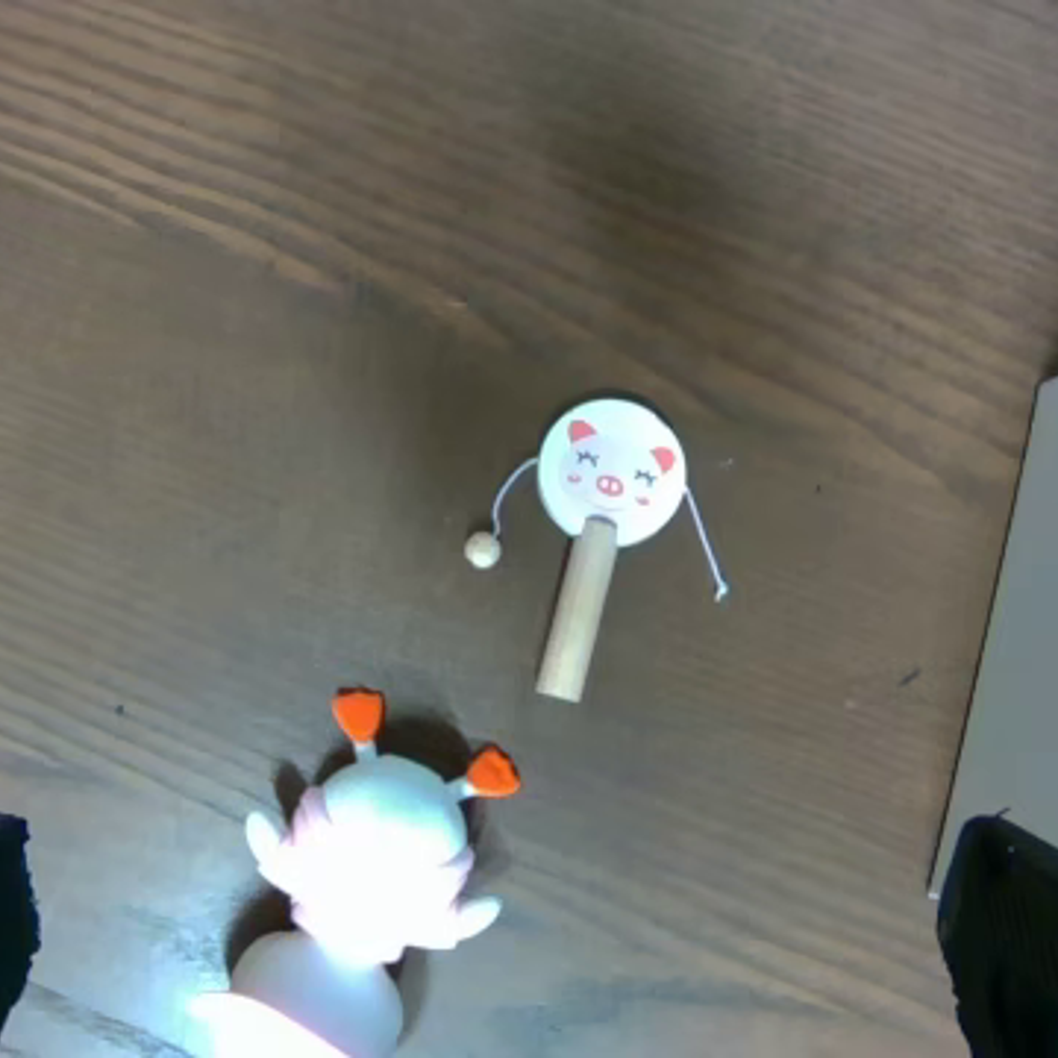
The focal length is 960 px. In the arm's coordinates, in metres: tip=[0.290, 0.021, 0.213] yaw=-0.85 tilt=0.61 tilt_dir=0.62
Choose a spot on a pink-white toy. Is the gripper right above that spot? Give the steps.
Pink-white toy: at (371, 853)
Going straight down, the gripper lands at: (421, 736)
Error right in the image ≈ -0.014 m
Error up in the image ≈ -0.030 m
Image right, in the arm's axes = (cos(yaw), sin(yaw)) = (cos(-0.85), sin(-0.85)) = (0.660, -0.751)
Image up, in the arm's axes = (-sin(yaw), cos(yaw)) = (0.751, 0.660)
Move = error right × image right + error up × image up = -0.014 × (0.660, -0.751) + (-0.030) × (0.751, 0.660) = (-0.032, -0.009) m
Goal = tip + move = (0.290, 0.021) + (-0.032, -0.009) = (0.258, 0.012) m
Distance to move = √((-0.032)² + (-0.009)²) = 0.033 m
Lined up (within 0.02 m)? 0.033 ≥ 0.02, so no
